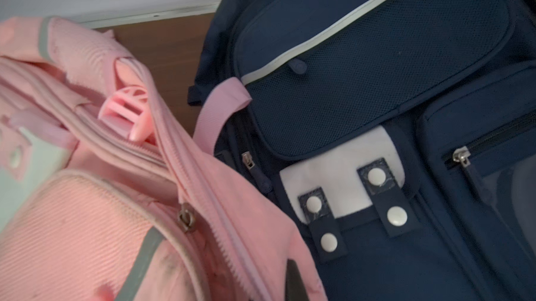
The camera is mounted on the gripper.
Q: how far from the metal zipper slider at column 262, row 181 are the gripper tips right now
A: 4.6 inches.
